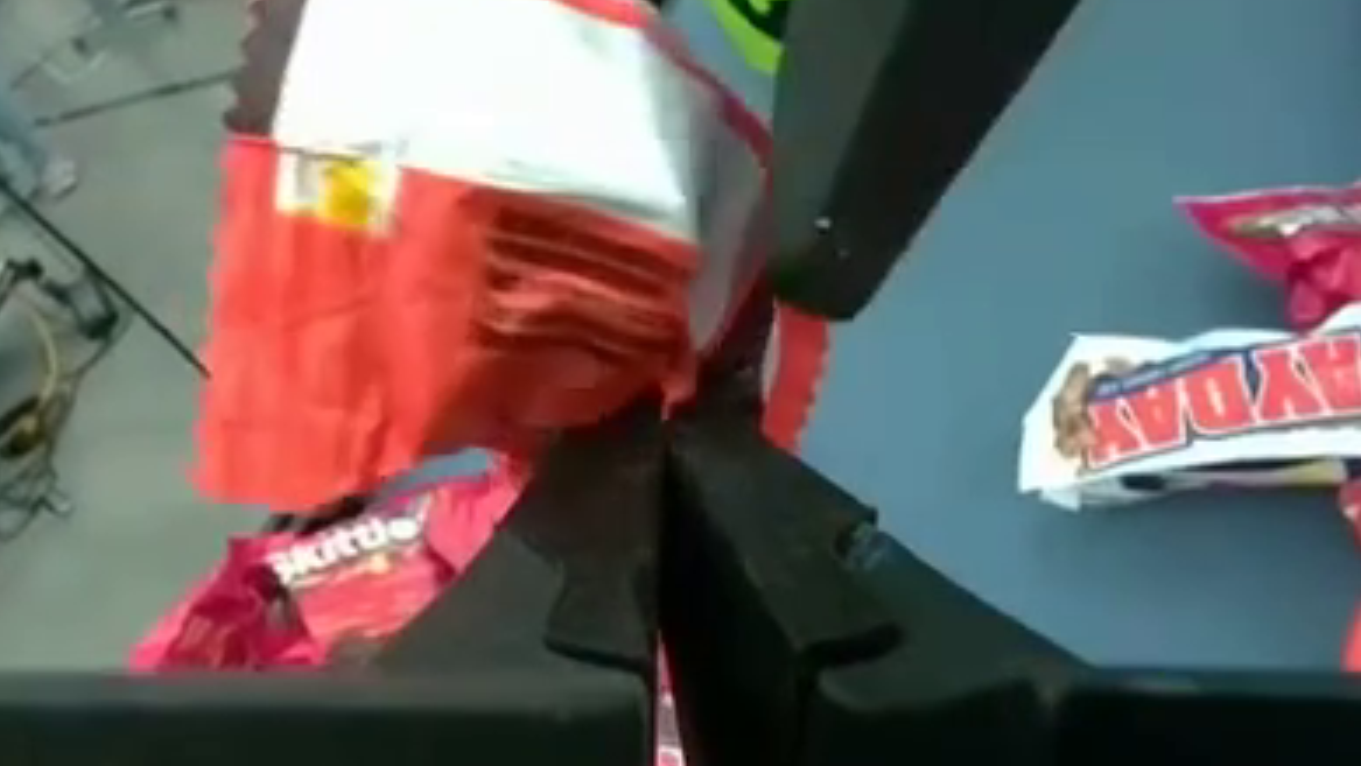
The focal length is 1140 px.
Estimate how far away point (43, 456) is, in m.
2.386
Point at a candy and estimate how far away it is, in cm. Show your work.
Pixel: (1236, 407)
Endpoints: (1267, 334), (1283, 483)
Size in the image = √((1283 − 1267)² + (483 − 334)²) = 150 px
Real size ≈ 3.1 cm
Distance from the camera = focal length × real size ÷ size in the image = 1140 × 3.1 ÷ 150 = 23.6 cm
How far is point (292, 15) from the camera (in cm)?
8.9
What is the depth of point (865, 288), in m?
0.084
